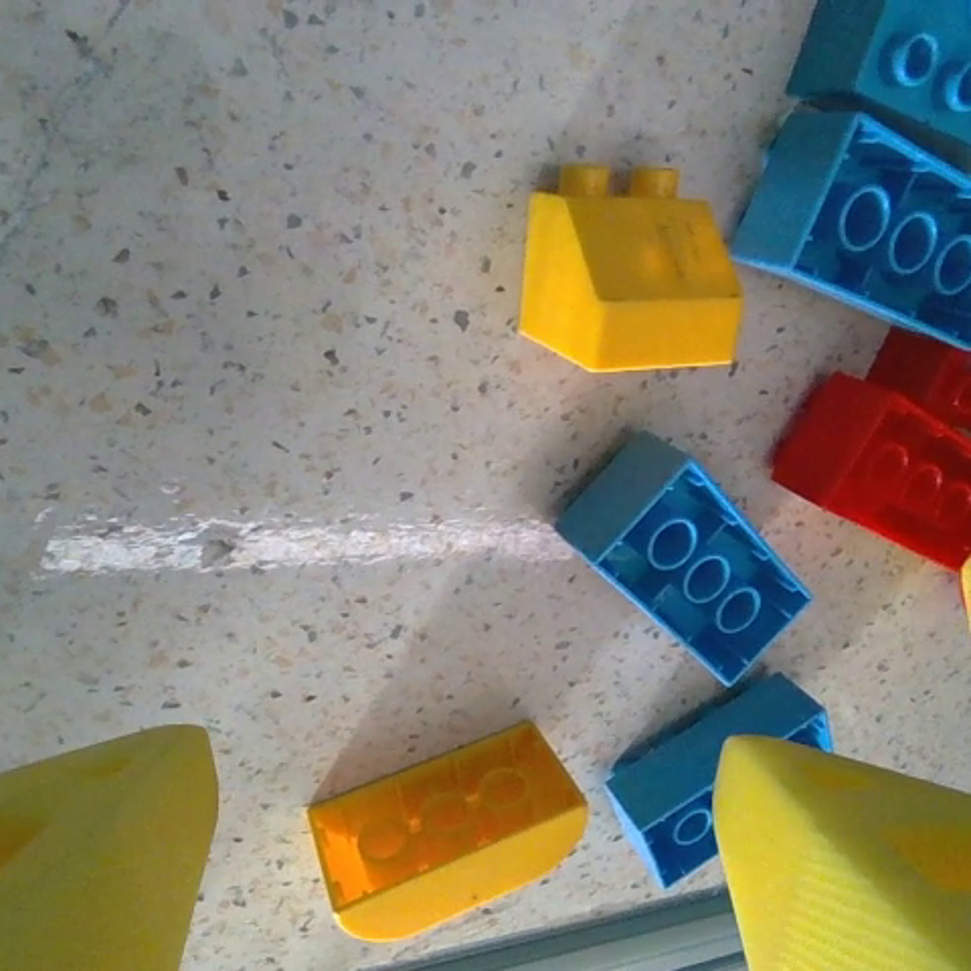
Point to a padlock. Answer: not in this picture
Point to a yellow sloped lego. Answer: (626, 282)
